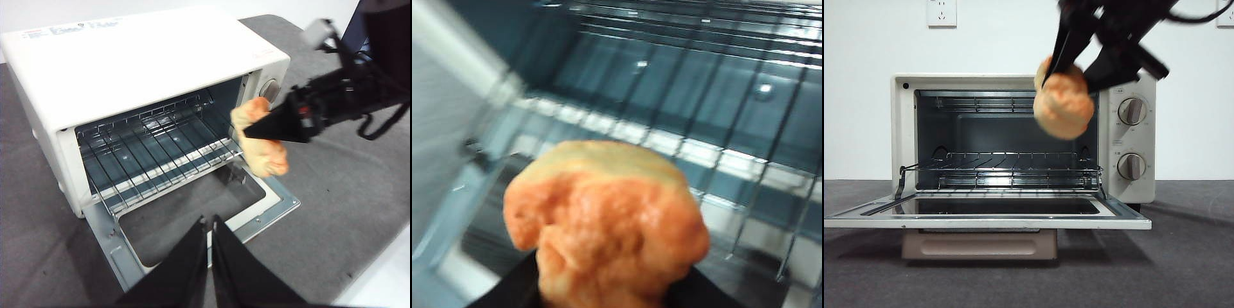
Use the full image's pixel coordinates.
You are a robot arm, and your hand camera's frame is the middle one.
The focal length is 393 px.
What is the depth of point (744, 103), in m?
0.275
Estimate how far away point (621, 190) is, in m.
0.080
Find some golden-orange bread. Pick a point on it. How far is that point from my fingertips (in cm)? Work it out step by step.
Where the fingertips would meet: at (604, 245), depth ≈ 12.3 cm
Golden-orange bread: at (608, 231), depth ≈ 7.8 cm
Forward = object depth - fingertip depth = 7.8 - 12.3 = -4.5 cm
Right of the fingertips ≈ 0.0 cm
Down from the fingertips ≈ -1.4 cm
Straight-line distance = √(forward² + right² + down²) = √((-4.5)² + 0.0² + (-1.4)²) = 4.7 cm
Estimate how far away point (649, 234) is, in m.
0.079
